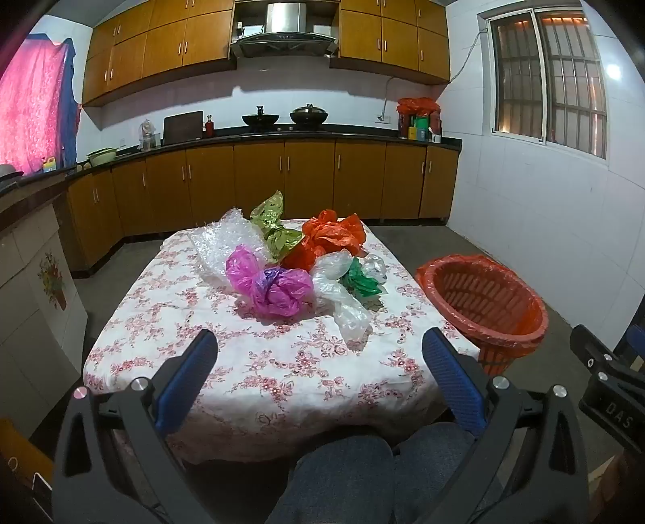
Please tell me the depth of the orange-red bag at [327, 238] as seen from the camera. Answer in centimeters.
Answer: 46.5 centimeters
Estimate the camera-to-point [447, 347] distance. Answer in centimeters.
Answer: 9.2 centimeters
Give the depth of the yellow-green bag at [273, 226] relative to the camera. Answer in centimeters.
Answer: 41.5 centimeters
